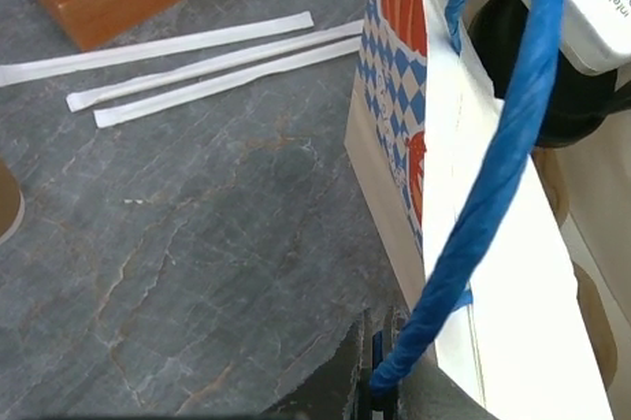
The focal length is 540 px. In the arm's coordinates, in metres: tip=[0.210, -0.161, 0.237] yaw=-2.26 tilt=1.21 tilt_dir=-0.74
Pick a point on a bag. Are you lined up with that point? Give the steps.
Bag: at (512, 346)
Going straight down, the gripper lands at: (379, 323)
Error right in the picture: about 0.042 m
Error up in the picture: about -0.004 m
Picture right, in the arm's axes = (cos(yaw), sin(yaw)) = (cos(-2.26), sin(-2.26)) = (-0.636, -0.772)
Picture up, in the arm's axes = (-sin(yaw), cos(yaw)) = (0.772, -0.636)
Move = error right * picture right + error up * picture up = 0.042 * (-0.636, -0.772) + (-0.004) * (0.772, -0.636) = (-0.030, -0.030) m
New position = tip + move = (0.210, -0.161) + (-0.030, -0.030) = (0.180, -0.191) m
Distance to move = sqrt((-0.030)^2 + (-0.030)^2) = 0.042 m
Lined up (within 0.02 m)? 0.042 >= 0.02, so no
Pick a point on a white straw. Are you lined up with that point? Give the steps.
White straw: at (4, 75)
Going straight down, the gripper lands at: (379, 323)
Error right in the picture: about -0.246 m
Error up in the picture: about 0.218 m
Picture right, in the arm's axes = (cos(yaw), sin(yaw)) = (cos(-2.26), sin(-2.26)) = (-0.636, -0.772)
Picture up, in the arm's axes = (-sin(yaw), cos(yaw)) = (0.772, -0.636)
Move = error right * picture right + error up * picture up = -0.246 * (-0.636, -0.772) + 0.218 * (0.772, -0.636) = (0.325, 0.051) m
New position = tip + move = (0.210, -0.161) + (0.325, 0.051) = (0.535, -0.110) m
Distance to move = sqrt(0.325^2 + 0.051^2) = 0.329 m
Lined up (within 0.02 m)? 0.329 >= 0.02, so no
